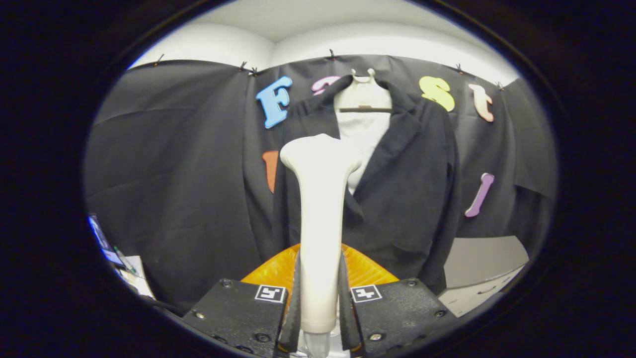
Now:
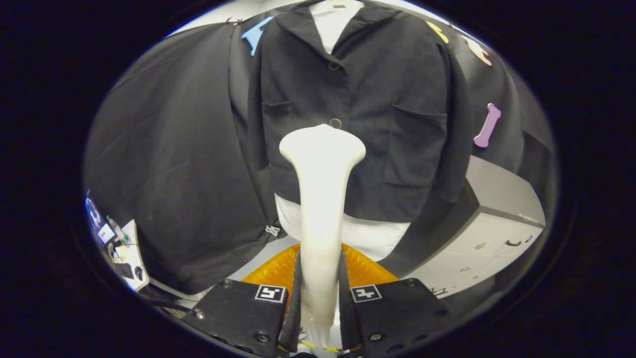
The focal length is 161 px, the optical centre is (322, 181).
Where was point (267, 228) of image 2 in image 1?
hidden
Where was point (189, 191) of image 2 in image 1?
[200, 254]
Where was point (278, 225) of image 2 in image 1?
hidden
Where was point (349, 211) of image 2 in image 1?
hidden
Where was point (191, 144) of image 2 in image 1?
[204, 213]
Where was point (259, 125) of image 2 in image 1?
[285, 235]
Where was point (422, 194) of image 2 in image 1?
hidden
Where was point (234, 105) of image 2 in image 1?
[247, 182]
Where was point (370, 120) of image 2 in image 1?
[378, 251]
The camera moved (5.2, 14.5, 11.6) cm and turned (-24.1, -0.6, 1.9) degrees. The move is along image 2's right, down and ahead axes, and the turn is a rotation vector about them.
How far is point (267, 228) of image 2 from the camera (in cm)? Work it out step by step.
Match in image 1: hidden, so can't triangulate
Depth ≈ 144.1 cm
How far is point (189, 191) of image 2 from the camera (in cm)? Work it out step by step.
Match in image 1: (200, 254)
Lens distortion: too large to triangulate
Depth ≈ 66.4 cm
